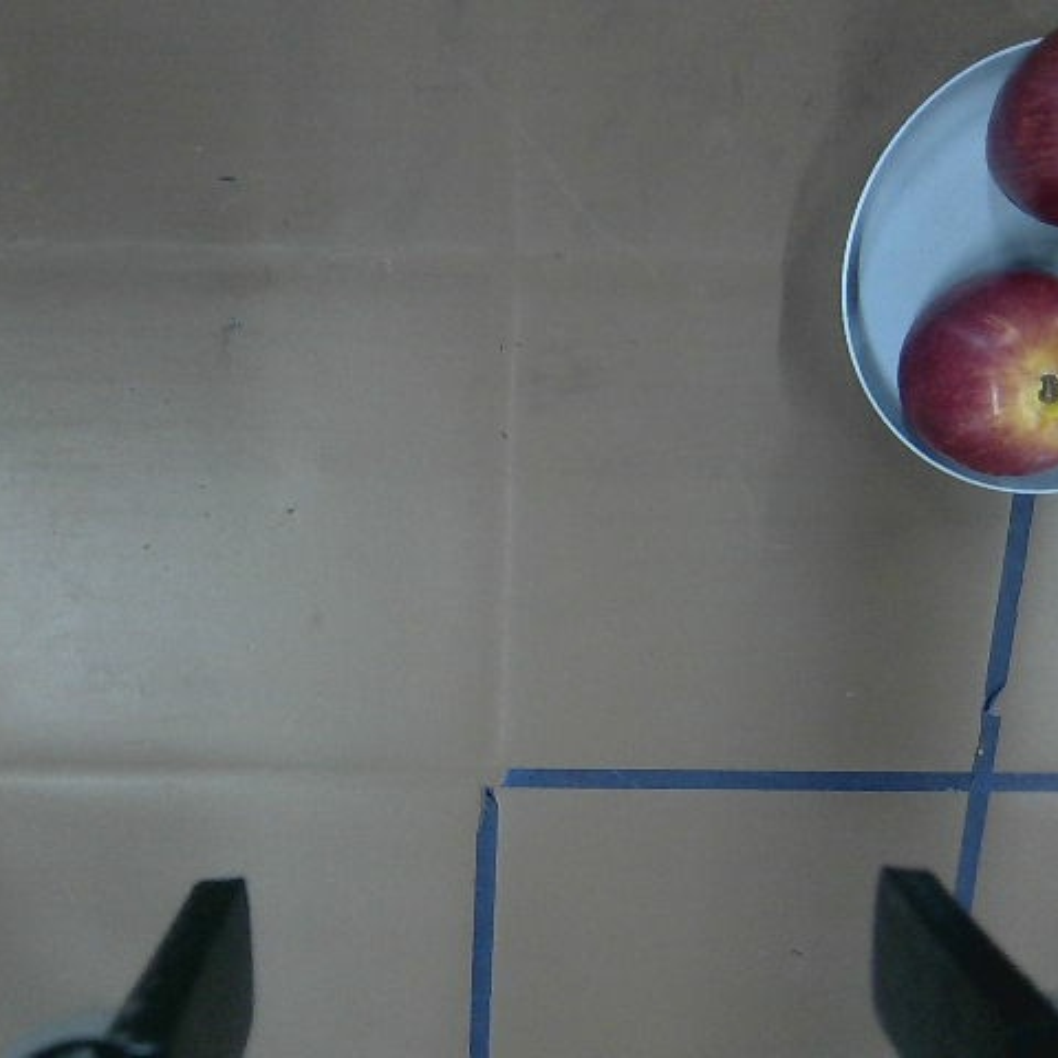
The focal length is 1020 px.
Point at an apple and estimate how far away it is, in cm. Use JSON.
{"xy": [1012, 369], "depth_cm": 37.7}
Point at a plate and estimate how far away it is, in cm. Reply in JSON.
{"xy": [933, 225], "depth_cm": 42.3}
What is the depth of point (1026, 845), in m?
0.499
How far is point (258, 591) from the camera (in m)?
0.461
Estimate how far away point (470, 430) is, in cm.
44.6
